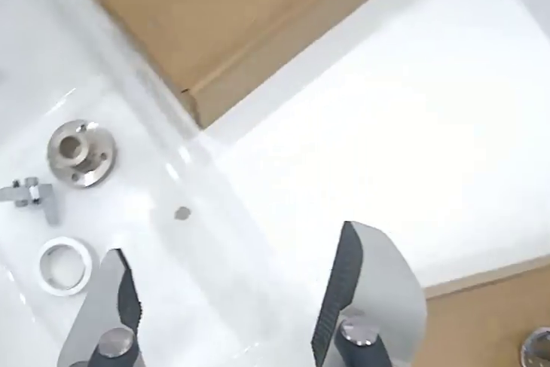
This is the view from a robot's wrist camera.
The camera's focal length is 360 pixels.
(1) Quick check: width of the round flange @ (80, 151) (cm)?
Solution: 5cm.
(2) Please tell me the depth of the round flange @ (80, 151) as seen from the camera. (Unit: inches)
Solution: 12in.
